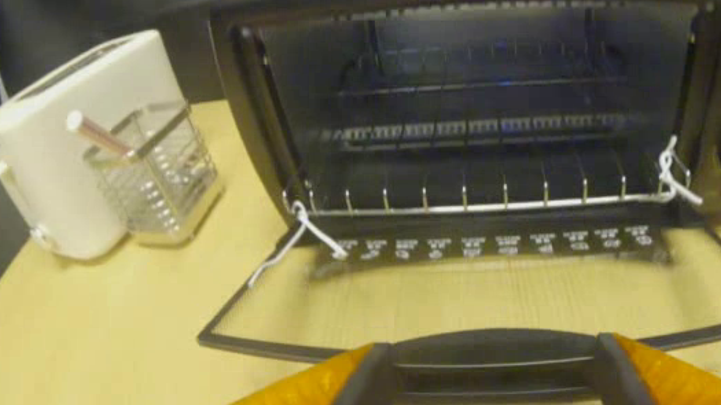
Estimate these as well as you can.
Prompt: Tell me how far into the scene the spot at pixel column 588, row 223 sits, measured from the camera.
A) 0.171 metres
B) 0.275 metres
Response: B

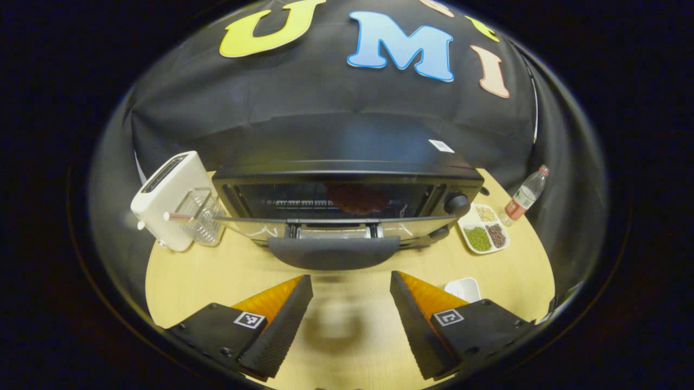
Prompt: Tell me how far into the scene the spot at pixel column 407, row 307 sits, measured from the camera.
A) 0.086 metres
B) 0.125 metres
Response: A

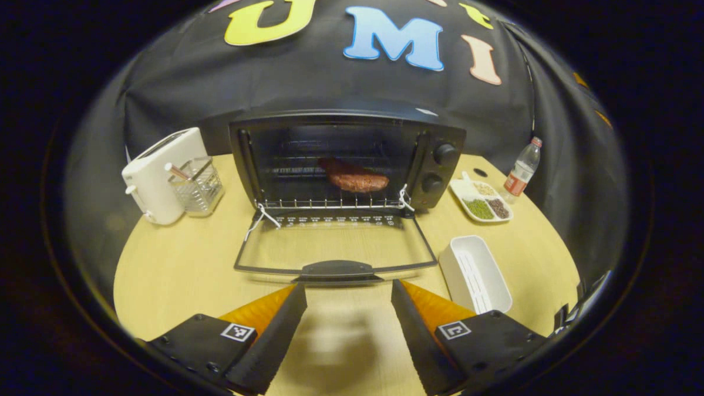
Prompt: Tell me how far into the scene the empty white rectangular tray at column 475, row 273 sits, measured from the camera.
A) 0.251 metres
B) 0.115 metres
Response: A

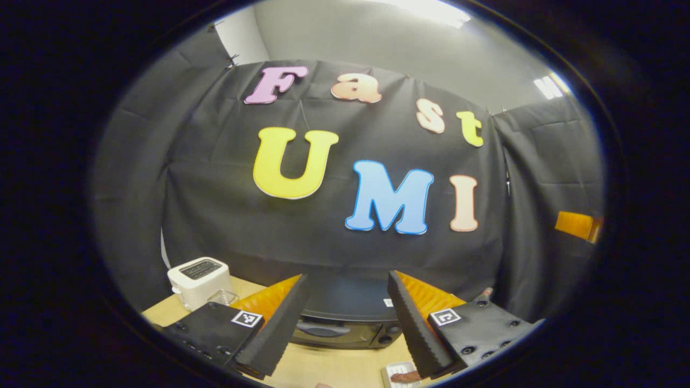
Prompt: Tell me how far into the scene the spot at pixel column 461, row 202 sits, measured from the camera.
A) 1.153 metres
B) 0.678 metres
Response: B

